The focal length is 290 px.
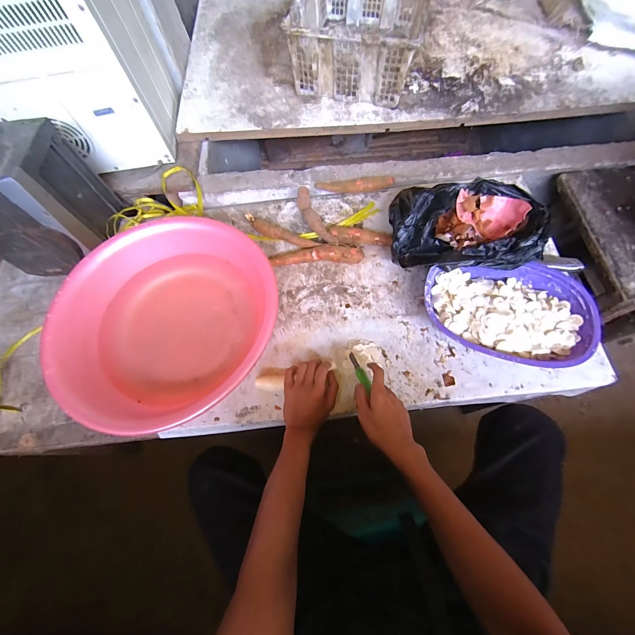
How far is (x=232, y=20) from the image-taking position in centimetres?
104.5

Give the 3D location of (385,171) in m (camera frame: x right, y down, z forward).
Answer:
(0.183, -0.392, 0.784)

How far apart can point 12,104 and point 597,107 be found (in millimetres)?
1464

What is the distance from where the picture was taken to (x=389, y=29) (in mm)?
995

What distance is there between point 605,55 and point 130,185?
146.0cm

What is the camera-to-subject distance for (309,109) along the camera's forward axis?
83.7 cm

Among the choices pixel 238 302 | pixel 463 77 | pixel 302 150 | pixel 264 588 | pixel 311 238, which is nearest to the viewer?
pixel 264 588

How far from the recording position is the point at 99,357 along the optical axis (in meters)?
0.570

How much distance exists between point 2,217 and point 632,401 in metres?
1.870

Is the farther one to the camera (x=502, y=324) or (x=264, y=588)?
(x=502, y=324)

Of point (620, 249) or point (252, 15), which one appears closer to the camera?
point (620, 249)

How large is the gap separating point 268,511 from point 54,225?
0.671 metres

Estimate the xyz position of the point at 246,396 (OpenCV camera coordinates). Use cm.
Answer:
(-14.0, 15.4, 57.2)

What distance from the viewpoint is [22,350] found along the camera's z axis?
2.132ft

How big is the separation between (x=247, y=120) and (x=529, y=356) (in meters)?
0.905

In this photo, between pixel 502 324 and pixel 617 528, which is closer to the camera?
pixel 502 324

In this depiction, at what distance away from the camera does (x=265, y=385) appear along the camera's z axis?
0.556 meters

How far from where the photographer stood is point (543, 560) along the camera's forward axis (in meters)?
0.431

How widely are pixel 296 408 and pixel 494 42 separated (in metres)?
1.294

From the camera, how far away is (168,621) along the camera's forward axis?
35.81 inches

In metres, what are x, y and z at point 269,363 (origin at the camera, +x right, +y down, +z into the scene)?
(-0.099, 0.094, 0.595)

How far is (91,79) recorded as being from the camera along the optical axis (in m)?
0.609

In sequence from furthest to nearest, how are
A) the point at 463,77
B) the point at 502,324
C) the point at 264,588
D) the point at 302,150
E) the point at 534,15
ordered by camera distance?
1. the point at 302,150
2. the point at 534,15
3. the point at 463,77
4. the point at 502,324
5. the point at 264,588
